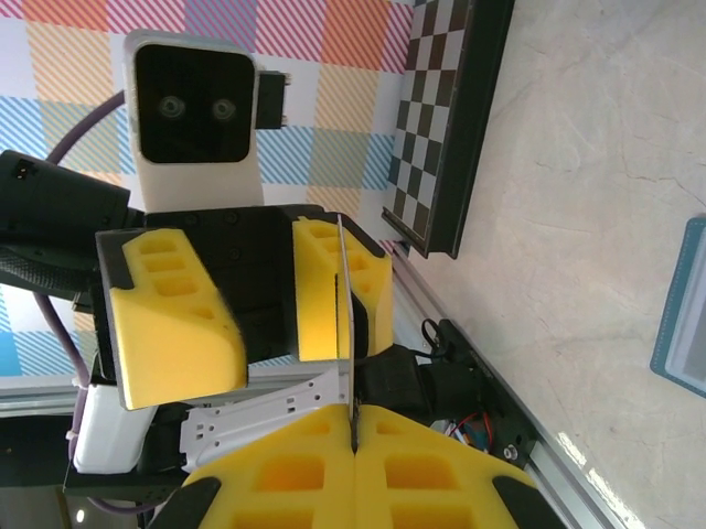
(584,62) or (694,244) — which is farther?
(584,62)

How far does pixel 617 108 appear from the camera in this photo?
32.3cm

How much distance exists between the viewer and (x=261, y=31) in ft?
1.830

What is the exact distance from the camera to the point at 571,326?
1.195ft

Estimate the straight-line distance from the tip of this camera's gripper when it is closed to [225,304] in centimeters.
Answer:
4.8

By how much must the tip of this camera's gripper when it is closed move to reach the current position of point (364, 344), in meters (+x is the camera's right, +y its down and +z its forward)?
(0.003, -0.013, 0.031)

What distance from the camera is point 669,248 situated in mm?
284

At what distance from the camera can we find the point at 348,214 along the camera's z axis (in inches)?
27.73

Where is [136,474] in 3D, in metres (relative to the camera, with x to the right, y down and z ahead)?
(-0.207, 0.204, 0.420)

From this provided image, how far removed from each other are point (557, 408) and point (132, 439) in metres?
0.376

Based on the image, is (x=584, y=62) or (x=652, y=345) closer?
(x=652, y=345)

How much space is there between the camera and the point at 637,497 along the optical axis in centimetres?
30.4

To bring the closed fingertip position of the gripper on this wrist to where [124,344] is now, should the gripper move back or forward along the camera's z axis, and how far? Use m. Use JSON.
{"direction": "forward", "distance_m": 0.018}

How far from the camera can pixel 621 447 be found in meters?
0.316

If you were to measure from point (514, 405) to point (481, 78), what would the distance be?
0.344 meters

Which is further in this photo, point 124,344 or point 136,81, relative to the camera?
point 136,81

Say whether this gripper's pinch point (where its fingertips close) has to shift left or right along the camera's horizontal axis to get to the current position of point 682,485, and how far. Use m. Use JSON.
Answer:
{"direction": "right", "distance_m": 0.211}

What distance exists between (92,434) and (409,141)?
49.1 cm

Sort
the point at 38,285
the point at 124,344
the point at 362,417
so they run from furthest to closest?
the point at 38,285
the point at 124,344
the point at 362,417

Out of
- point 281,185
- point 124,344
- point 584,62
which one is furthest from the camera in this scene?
point 281,185

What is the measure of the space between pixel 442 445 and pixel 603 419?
33.0 cm

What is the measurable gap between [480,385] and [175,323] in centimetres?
42.3

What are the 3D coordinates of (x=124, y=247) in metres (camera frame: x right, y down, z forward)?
(-0.068, -0.006, 0.131)

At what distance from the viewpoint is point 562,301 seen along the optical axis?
37.6 centimetres

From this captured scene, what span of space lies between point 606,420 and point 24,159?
410mm

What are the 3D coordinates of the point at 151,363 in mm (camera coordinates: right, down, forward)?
(-50, 25, 111)

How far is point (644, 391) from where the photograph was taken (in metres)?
0.299
